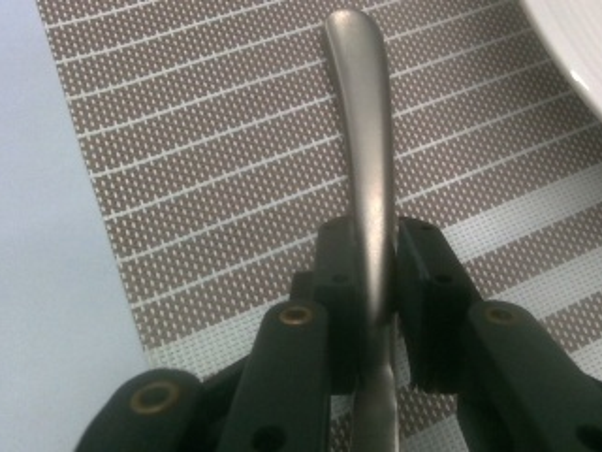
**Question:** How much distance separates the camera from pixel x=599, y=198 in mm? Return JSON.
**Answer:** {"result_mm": 114}

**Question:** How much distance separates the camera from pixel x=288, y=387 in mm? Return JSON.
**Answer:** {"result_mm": 55}

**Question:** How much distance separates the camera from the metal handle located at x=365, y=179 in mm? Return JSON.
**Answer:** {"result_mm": 98}

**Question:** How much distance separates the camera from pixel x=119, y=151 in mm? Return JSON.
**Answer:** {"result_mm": 118}

